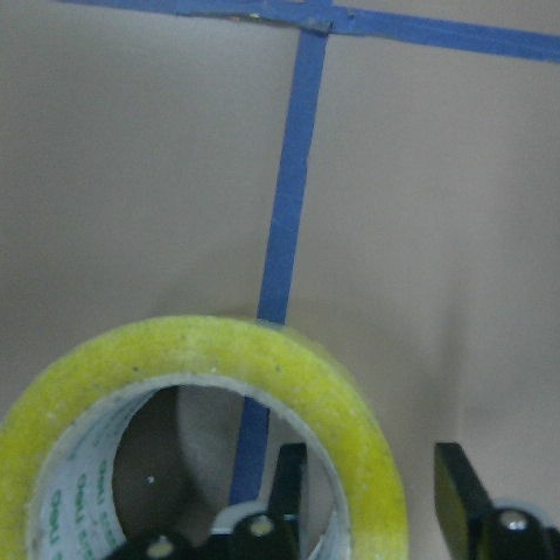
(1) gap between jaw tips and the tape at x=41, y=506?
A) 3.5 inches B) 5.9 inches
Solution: A) 3.5 inches
